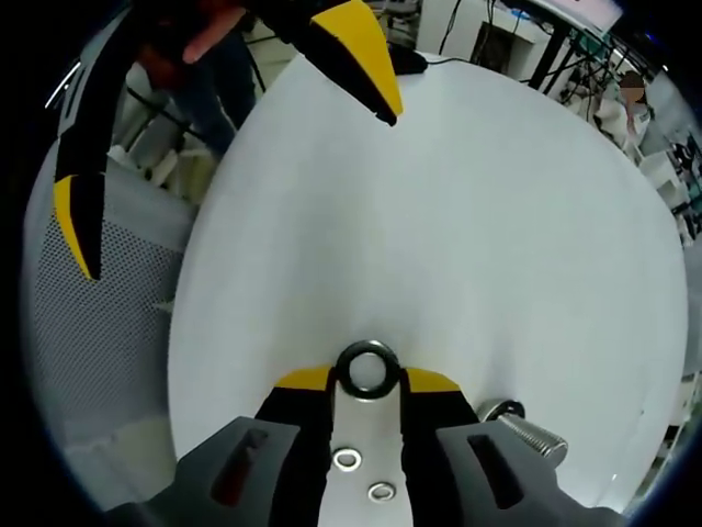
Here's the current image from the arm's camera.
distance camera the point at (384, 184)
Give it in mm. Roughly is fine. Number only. 151
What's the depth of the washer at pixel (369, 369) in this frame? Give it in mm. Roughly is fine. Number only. 122
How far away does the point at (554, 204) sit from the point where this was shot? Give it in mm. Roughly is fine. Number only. 147
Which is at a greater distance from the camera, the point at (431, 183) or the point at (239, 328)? point at (431, 183)
